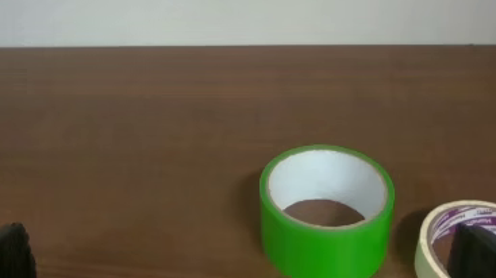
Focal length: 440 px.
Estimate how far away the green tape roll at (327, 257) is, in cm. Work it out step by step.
Real size: about 8.2 cm
Edges: (261, 216), (391, 216)
Size in pixels = 391 - 261 = 130 px
Distance = focal length * real size / size in pixels = 440 * 8.2 / 130 = 27.8 cm
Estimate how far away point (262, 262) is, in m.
0.305
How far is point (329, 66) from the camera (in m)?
0.568
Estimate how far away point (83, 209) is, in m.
0.357
